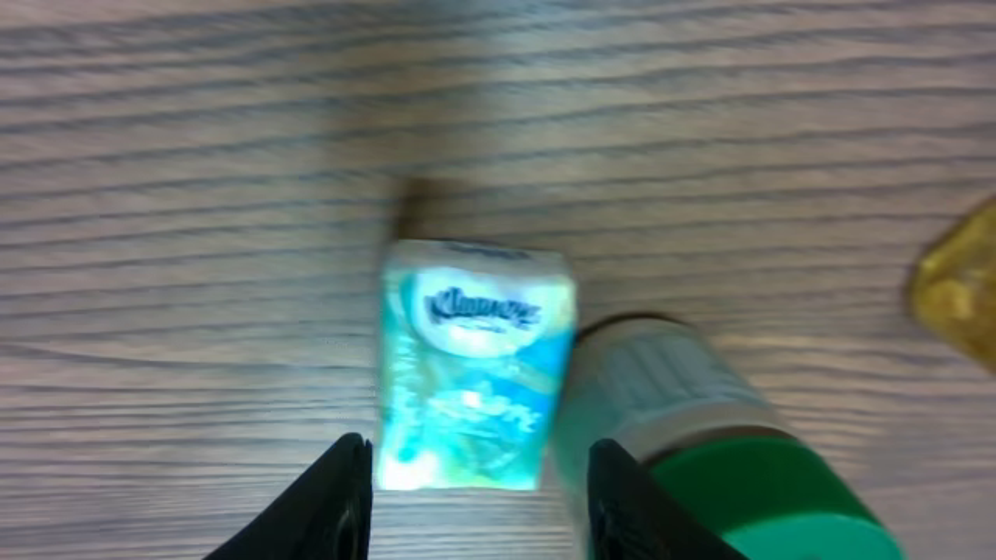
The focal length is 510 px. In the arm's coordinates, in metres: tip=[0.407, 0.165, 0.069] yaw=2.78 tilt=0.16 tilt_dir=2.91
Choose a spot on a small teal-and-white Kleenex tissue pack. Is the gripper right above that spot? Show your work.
Small teal-and-white Kleenex tissue pack: pixel (478, 313)
Where the gripper would land: (469, 350)
Offset right in the picture ~ 0.003 m
Offset up in the picture ~ 0.010 m
Picture right, in the arm's axes = (cos(yaw), sin(yaw)) = (cos(2.78), sin(2.78)) = (-0.935, 0.354)
Picture up, in the arm's axes = (-sin(yaw), cos(yaw)) = (-0.354, -0.935)
Move = offset right * picture right + offset up * picture up = 0.003 * (-0.935, 0.354) + 0.010 * (-0.354, -0.935) = (-0.006, -0.008) m
Target = tip + move = (0.407, 0.165) + (-0.006, -0.008) = (0.401, 0.157) m
Length of the move = sqrt((-0.006)**2 + (-0.008)**2) = 0.010 m
Lined up (within 0.02 m)? 0.010 < 0.02, so yes
